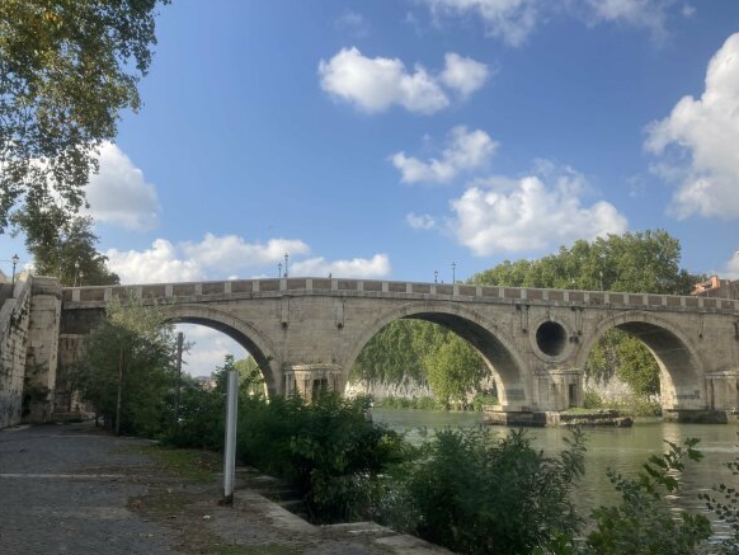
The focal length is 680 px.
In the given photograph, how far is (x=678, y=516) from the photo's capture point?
973 cm

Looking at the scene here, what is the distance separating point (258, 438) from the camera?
8812 millimetres

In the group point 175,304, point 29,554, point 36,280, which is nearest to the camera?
point 29,554

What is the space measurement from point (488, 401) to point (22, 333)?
44.3 meters

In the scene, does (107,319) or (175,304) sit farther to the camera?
(175,304)

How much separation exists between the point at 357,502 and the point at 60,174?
997cm

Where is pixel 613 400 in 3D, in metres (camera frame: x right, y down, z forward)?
(19.56, 9.87, 53.81)

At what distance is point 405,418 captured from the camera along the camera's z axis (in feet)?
155

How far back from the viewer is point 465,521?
5.20 meters

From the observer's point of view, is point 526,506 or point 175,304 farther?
point 175,304

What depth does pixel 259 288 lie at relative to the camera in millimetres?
31307

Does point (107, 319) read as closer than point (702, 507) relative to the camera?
No

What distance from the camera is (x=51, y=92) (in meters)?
12.1

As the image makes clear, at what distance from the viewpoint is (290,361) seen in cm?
3170

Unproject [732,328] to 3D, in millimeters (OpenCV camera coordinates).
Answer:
(22773, 3199, 42017)

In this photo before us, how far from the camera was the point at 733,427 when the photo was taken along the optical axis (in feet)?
119

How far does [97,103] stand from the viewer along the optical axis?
40.2 ft

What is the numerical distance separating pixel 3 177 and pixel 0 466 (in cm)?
699

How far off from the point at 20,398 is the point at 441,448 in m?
19.6

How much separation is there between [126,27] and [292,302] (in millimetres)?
20379

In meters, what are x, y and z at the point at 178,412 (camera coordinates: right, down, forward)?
(-3.53, 2.49, 12.69)

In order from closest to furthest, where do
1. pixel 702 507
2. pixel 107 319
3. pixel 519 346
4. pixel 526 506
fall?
pixel 526 506
pixel 702 507
pixel 107 319
pixel 519 346

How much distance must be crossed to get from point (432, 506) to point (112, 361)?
13.5m
